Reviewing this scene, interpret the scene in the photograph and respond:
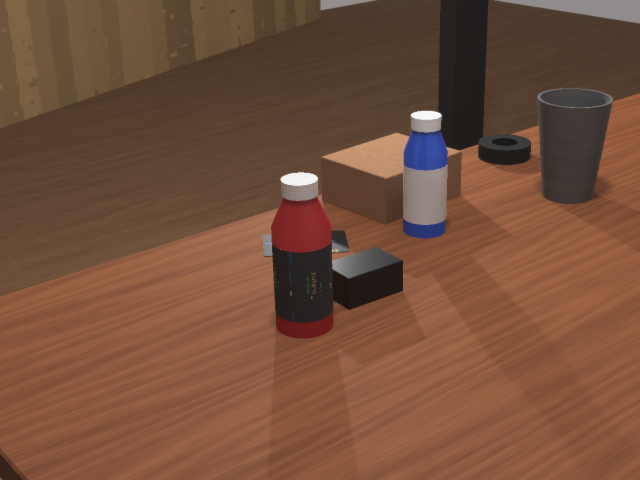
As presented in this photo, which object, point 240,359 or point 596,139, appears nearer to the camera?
point 240,359

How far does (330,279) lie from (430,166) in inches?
8.46

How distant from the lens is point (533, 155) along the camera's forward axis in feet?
4.040

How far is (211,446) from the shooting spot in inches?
26.96

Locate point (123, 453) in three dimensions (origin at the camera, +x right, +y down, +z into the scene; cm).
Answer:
(-13.6, 14.8, 68.0)

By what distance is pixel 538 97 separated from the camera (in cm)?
106.5

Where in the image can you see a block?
[366,277]

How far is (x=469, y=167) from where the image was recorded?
119.7 cm

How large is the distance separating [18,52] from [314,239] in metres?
3.810

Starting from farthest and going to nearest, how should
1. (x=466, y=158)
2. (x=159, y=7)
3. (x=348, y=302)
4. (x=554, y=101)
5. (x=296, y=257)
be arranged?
(x=159, y=7) > (x=466, y=158) > (x=554, y=101) > (x=348, y=302) > (x=296, y=257)

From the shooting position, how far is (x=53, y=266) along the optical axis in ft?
9.637

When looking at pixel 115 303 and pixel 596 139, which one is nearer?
pixel 115 303

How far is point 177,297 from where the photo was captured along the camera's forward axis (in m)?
0.897

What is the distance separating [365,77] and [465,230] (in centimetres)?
395.9

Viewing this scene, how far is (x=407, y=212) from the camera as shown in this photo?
1.004 meters

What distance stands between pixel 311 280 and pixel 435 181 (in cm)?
23.7

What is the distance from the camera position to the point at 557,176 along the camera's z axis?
1.069 metres

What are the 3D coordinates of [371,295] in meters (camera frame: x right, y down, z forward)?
(0.046, 0.049, 0.875)
